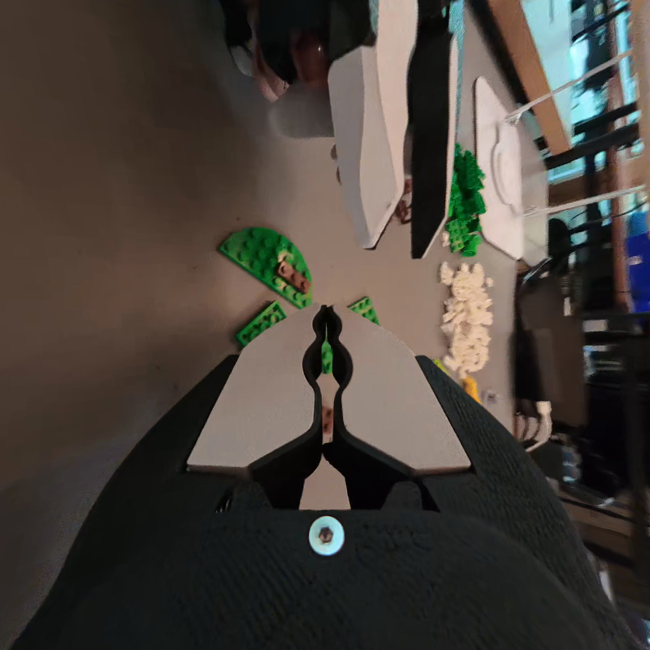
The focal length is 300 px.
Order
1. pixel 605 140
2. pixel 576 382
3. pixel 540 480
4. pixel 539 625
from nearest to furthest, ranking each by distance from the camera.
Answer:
pixel 539 625 < pixel 540 480 < pixel 576 382 < pixel 605 140

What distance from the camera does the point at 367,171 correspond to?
0.097 metres

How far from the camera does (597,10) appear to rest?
5.864 ft

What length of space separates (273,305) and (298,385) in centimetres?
9.4

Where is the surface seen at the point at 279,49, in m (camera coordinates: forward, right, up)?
(0.100, -0.015, 0.091)

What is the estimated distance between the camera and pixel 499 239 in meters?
0.420

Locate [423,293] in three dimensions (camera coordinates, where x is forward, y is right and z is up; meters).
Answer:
(0.288, 0.095, 0.030)

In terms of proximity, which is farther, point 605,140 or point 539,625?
point 605,140

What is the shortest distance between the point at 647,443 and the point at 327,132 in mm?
1809

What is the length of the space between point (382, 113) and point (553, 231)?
237.5cm

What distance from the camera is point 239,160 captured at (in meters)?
0.169

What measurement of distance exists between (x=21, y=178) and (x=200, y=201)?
6.4 cm

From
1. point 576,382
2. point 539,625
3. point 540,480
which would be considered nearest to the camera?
point 539,625

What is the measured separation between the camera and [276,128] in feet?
0.404

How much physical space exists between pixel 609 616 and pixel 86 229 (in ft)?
0.584

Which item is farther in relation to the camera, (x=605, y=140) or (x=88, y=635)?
(x=605, y=140)

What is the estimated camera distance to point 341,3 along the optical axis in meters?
0.083

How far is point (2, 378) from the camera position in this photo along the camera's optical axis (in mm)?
105

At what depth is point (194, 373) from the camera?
0.482 feet

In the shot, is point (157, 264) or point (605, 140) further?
point (605, 140)

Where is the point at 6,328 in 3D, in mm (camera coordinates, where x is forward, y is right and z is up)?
(107, -111, -1)

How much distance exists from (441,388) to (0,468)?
0.147 m

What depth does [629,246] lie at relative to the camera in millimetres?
1425
